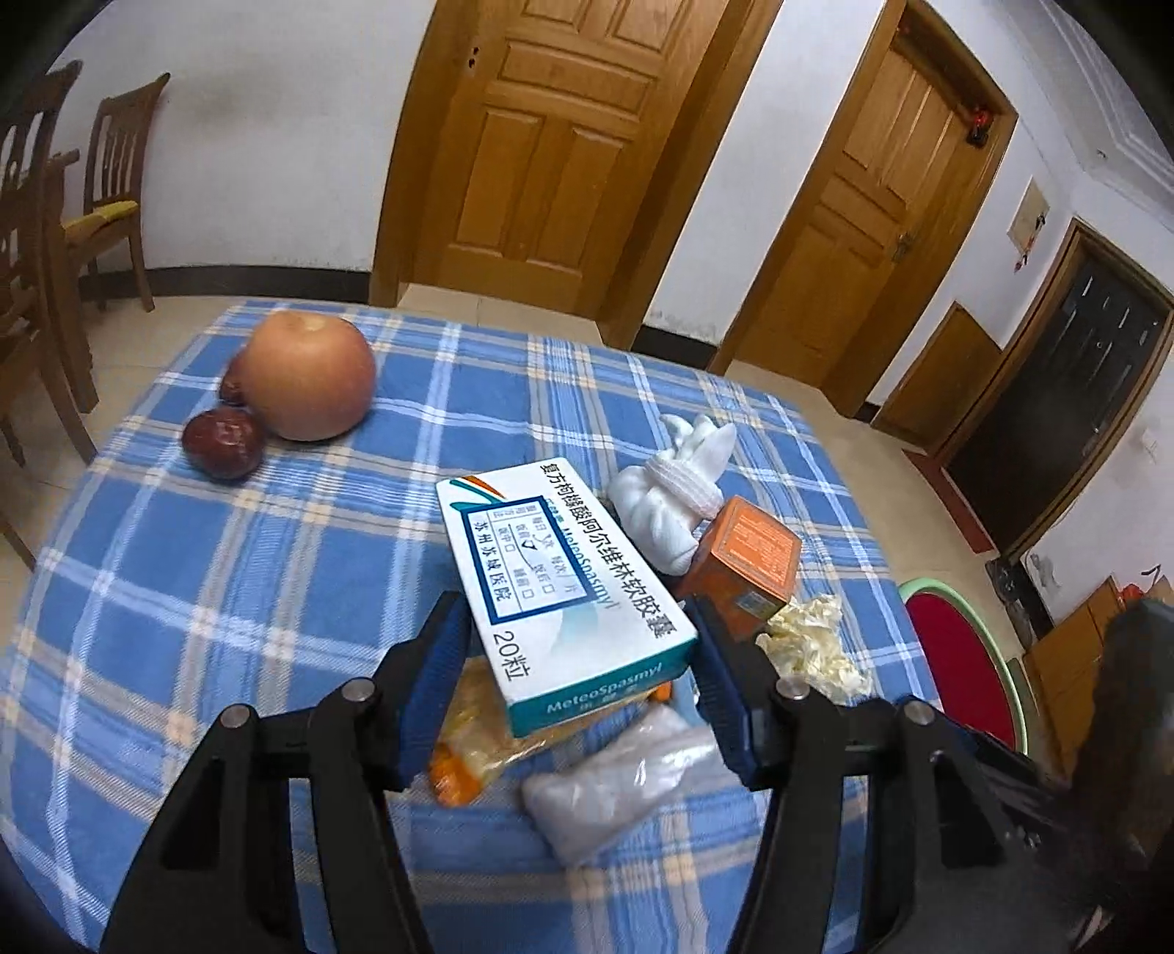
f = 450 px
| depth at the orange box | 7.3 inches. |
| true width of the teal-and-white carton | 1.9 inches. |
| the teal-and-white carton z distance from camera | 4.0 inches. |
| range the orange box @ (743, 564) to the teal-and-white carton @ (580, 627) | 4.2 inches. |
